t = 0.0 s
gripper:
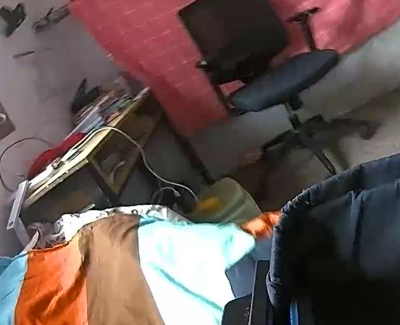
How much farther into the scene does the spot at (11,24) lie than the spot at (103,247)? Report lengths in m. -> 0.7 metres
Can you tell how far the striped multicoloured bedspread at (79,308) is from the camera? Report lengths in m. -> 0.6 metres
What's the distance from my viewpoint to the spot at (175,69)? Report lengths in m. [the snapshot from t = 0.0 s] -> 1.8 metres
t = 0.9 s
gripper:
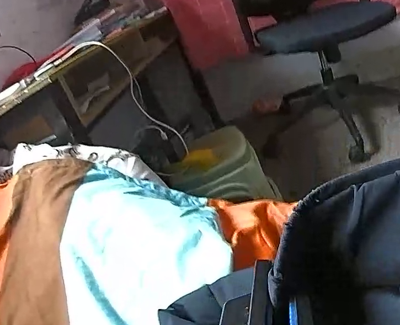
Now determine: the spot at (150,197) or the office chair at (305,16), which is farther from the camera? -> the office chair at (305,16)
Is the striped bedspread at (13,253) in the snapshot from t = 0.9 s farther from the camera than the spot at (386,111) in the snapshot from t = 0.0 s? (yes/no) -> no
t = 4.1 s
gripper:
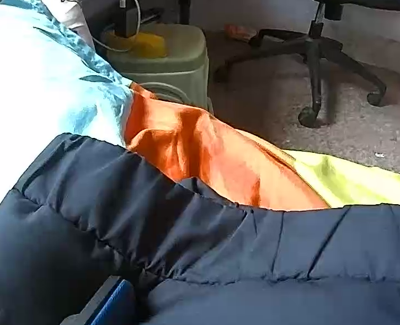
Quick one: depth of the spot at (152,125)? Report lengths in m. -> 0.3 metres
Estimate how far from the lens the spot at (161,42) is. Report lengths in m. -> 0.7 metres
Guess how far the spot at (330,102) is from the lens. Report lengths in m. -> 1.2 metres
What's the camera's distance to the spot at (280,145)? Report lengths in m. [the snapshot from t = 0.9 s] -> 1.4 metres
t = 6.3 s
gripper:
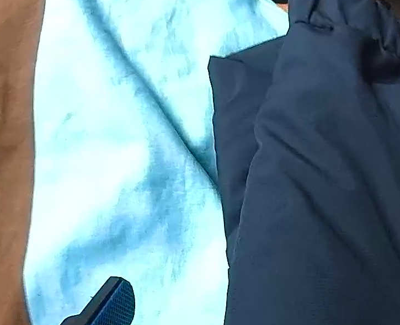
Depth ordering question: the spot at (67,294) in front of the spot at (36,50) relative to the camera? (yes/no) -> yes
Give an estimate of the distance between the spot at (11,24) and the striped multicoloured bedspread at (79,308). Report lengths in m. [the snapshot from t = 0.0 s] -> 1.4 metres
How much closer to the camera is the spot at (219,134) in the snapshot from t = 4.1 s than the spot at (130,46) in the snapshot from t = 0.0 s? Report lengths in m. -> 1.4 metres
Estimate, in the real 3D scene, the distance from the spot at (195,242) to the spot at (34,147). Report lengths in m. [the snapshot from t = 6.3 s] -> 0.1 metres
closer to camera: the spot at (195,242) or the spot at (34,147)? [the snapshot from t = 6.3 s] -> the spot at (195,242)
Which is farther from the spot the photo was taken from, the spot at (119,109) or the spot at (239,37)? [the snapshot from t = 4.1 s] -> the spot at (239,37)
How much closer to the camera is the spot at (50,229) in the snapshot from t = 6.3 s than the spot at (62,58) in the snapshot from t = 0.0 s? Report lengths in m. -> 1.6 metres
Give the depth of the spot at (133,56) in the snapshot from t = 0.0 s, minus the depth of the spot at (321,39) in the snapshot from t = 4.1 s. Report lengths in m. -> 0.6 metres
